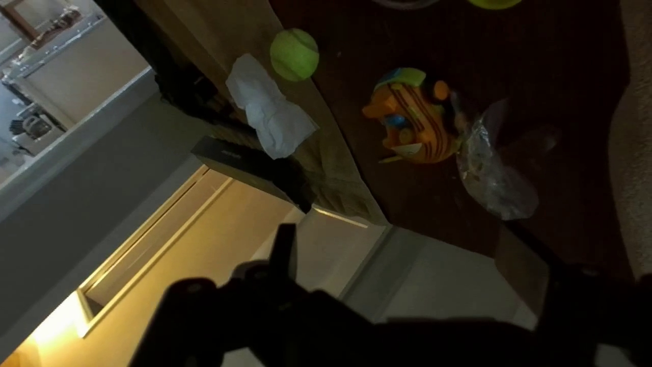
vertically in the picture, does the yellow-green tennis ball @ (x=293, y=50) go down or up to reach the white tissue?
down
Is the yellow-green tennis ball too wide for the fingers, given they open to 1.1 in?
yes
